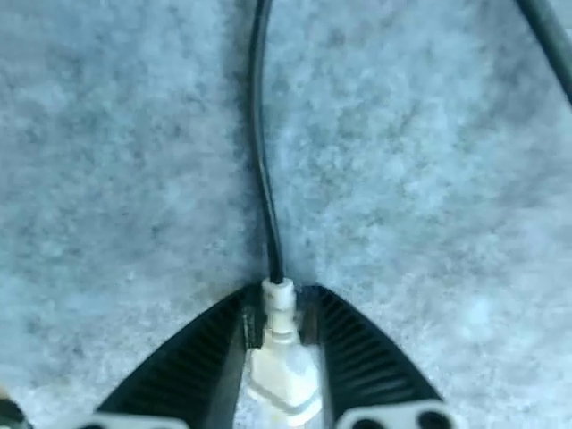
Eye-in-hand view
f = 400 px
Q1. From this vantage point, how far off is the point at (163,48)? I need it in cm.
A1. Estimated at 8.9 centimeters.

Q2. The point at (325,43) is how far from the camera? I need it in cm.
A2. It's about 9.1 centimeters away.

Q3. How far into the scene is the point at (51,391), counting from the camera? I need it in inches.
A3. Roughly 5.0 inches from the viewpoint.

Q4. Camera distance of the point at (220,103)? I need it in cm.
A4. Somewhere near 9.4 centimeters.

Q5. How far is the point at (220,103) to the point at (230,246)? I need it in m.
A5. It comes to 0.038 meters.

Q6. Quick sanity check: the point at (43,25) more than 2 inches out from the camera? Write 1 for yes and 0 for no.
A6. 1

